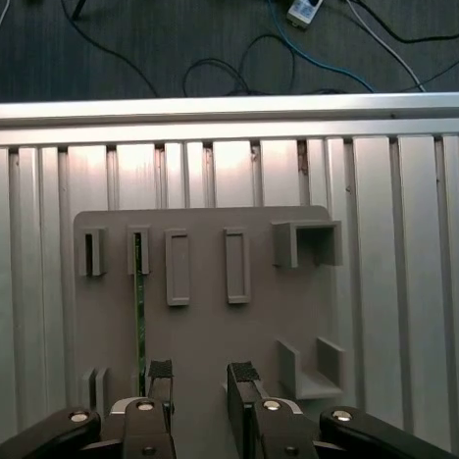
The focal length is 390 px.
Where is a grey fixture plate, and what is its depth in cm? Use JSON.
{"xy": [280, 306], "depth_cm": 31.2}
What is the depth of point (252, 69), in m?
1.175
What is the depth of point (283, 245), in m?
0.291
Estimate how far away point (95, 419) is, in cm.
10.2
